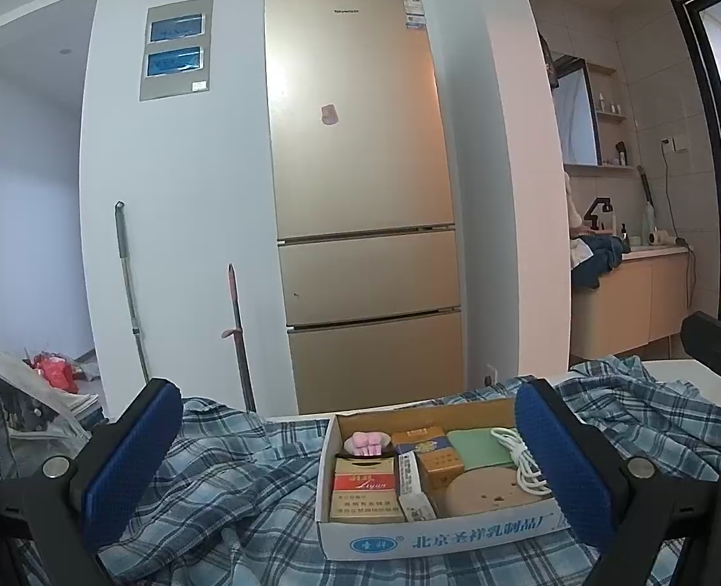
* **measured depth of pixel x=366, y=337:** 3.8 feet
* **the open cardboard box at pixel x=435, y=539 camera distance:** 0.8 feet
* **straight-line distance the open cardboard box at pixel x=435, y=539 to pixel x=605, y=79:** 7.9 feet
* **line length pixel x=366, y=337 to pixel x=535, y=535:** 3.1 feet
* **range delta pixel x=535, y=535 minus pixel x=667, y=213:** -4.7 feet
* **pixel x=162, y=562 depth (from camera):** 0.7 feet
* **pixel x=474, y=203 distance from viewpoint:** 5.2 feet
